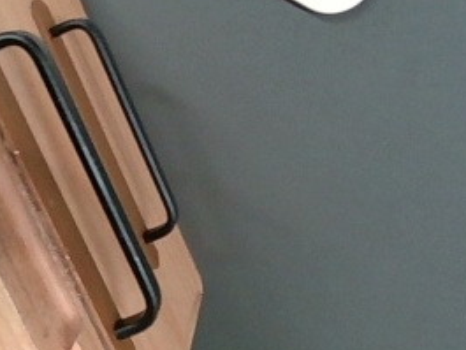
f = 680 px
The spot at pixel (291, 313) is 0 mm above the tabletop.
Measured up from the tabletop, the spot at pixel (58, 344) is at 320 mm.
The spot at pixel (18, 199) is 299 mm above the tabletop.
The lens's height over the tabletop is 593 mm.
